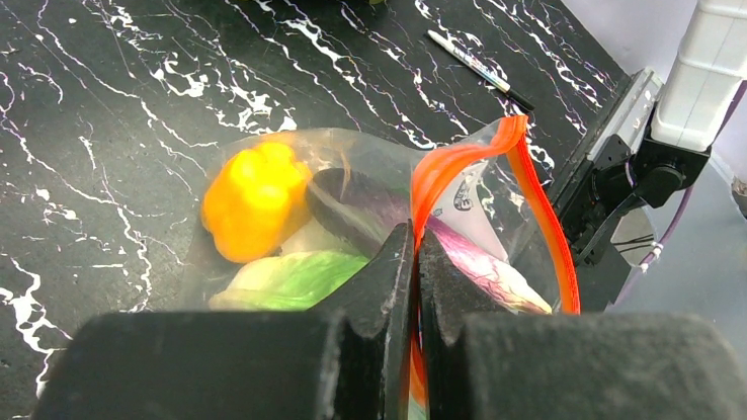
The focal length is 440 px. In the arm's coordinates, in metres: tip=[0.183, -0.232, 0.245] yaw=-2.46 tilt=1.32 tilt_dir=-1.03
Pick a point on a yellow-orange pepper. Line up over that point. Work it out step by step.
Yellow-orange pepper: at (254, 207)
Where the gripper would land: (275, 311)
Offset right in the picture ≈ -0.036 m
Offset up in the picture ≈ 0.055 m
Picture right, in the arm's axes = (cos(yaw), sin(yaw)) = (cos(-2.46), sin(-2.46)) = (-0.777, -0.630)
Picture up, in the arm's axes = (-sin(yaw), cos(yaw)) = (0.630, -0.777)
Move = offset right * picture right + offset up * picture up = -0.036 * (-0.777, -0.630) + 0.055 * (0.630, -0.777) = (0.063, -0.020) m
Goal = tip + move = (0.183, -0.232) + (0.063, -0.020) = (0.246, -0.252) m
Distance to move = sqrt(0.063^2 + (-0.020)^2) = 0.066 m
Lined up before the move (within 0.02 m)? 0.066 >= 0.02, so no
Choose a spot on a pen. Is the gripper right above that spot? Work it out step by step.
Pen: at (460, 55)
Where the gripper would land: (275, 311)
Offset right in the picture ≈ 0.173 m
Offset up in the picture ≈ 0.309 m
Picture right, in the arm's axes = (cos(yaw), sin(yaw)) = (cos(-2.46), sin(-2.46)) = (-0.777, -0.630)
Picture up, in the arm's axes = (-sin(yaw), cos(yaw)) = (0.630, -0.777)
Move = offset right * picture right + offset up * picture up = 0.173 * (-0.777, -0.630) + 0.309 * (0.630, -0.777) = (0.060, -0.349) m
Goal = tip + move = (0.183, -0.232) + (0.060, -0.349) = (0.243, -0.581) m
Distance to move = sqrt(0.060^2 + (-0.349)^2) = 0.354 m
Lined up (within 0.02 m)? 0.354 >= 0.02, so no
